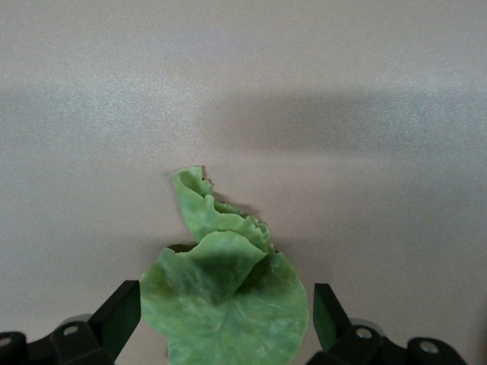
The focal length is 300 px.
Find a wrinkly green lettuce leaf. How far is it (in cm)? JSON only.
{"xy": [225, 299], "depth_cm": 17.2}
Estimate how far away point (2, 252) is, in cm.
18.2
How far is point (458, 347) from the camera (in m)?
0.19
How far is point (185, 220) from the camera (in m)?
0.17
